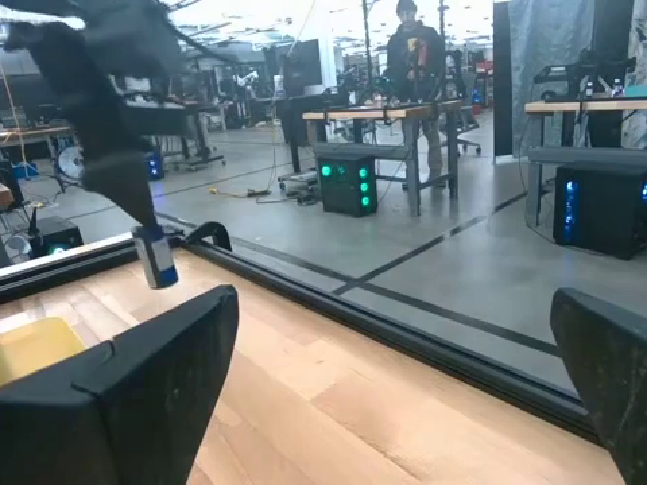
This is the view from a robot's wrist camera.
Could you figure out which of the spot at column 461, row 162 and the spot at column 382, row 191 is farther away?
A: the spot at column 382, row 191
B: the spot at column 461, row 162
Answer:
B
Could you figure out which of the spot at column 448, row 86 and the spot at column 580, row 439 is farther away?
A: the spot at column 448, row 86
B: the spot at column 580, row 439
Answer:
A
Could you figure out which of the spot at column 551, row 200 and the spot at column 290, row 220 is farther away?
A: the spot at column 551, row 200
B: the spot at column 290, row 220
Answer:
B
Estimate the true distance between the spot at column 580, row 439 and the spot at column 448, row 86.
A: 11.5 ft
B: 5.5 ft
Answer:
A
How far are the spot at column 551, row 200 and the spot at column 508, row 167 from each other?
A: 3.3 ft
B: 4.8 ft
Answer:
B
